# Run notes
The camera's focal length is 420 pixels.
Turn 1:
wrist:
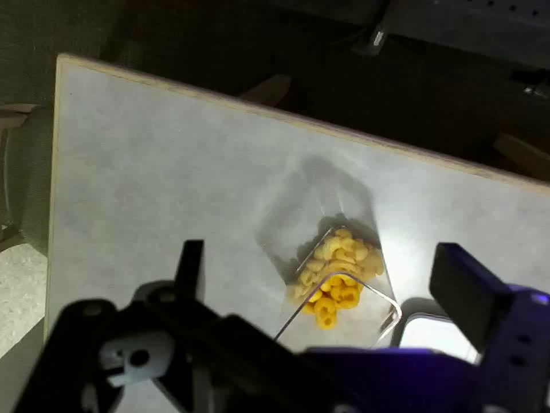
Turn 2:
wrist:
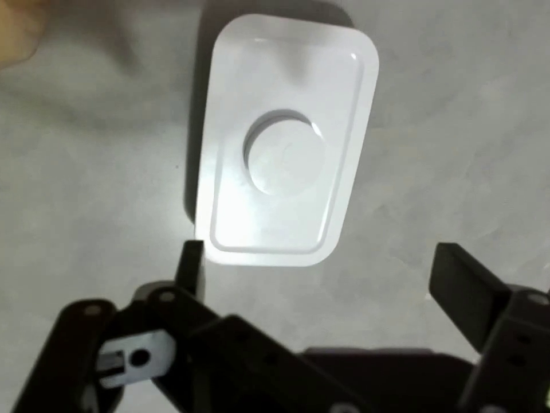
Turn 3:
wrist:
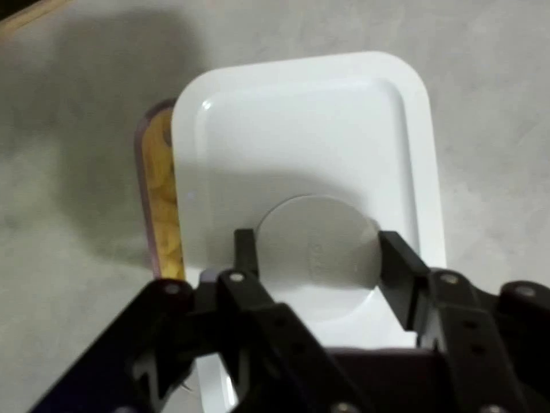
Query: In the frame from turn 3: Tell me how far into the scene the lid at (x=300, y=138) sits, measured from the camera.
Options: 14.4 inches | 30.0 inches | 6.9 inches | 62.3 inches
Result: 6.9 inches
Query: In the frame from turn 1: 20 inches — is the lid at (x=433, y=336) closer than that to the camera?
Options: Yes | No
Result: No
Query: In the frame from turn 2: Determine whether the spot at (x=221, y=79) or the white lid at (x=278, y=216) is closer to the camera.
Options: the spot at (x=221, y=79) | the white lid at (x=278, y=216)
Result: the spot at (x=221, y=79)
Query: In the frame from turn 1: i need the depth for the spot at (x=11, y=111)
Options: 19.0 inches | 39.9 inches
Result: 39.9 inches
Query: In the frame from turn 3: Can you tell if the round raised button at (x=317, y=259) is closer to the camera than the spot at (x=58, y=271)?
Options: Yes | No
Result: Yes
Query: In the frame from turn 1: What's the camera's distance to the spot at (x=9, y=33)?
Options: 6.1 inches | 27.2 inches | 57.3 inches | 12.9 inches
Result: 57.3 inches
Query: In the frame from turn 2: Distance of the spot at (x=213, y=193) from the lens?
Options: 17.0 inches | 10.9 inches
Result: 10.9 inches
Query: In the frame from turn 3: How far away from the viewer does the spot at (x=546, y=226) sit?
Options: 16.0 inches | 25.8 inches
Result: 16.0 inches
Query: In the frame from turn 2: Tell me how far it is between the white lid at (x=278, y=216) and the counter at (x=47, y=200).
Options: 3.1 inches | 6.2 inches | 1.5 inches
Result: 6.2 inches
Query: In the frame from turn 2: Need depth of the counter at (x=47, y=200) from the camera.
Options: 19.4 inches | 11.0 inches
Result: 11.0 inches
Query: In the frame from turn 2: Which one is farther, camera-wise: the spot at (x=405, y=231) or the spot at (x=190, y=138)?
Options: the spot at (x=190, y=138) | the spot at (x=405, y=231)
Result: the spot at (x=405, y=231)
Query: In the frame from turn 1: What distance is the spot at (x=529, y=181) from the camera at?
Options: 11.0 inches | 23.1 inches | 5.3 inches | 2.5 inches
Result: 23.1 inches
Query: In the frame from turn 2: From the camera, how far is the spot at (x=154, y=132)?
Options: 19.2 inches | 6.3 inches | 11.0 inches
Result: 11.0 inches
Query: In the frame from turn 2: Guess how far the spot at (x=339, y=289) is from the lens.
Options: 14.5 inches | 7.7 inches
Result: 14.5 inches
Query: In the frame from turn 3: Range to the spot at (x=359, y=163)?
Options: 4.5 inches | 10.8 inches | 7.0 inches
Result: 7.0 inches
